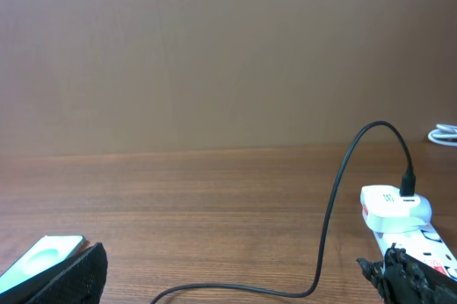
L/R of the phone @ [52, 249] w.r.t. gripper ... left
the phone @ [52, 249] offset from the jaw tips along pointing direction ... 22 centimeters
